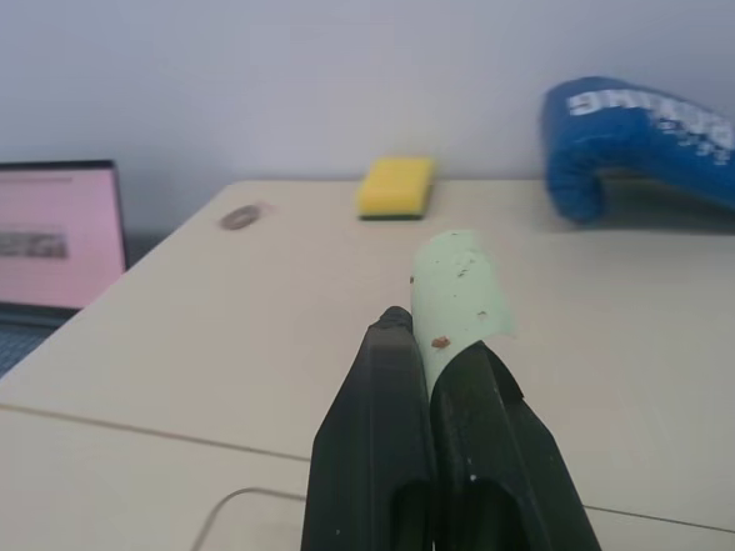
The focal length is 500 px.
Question: If you measured straight from the spot at pixel (388, 331) to the spot at pixel (473, 432) with a ruler, what would you get? (in inches)
Answer: 0.9 in

Question: Check whether the spot at pixel (473, 432) lies at a greater depth than the green note @ (460, 301). Write 1 for yes and 0 for no.
Answer: 0

Question: What is the distance between the camera and the spot at pixel (470, 337)? (in inches)
Answer: 2.9 in

Question: What distance is the spot at pixel (215, 241) from the camera at? (in inches)
Answer: 20.3 in

Question: What's the length of the vector from the spot at pixel (274, 219) to the green note @ (460, 301)? (in inches)
Answer: 18.8 in

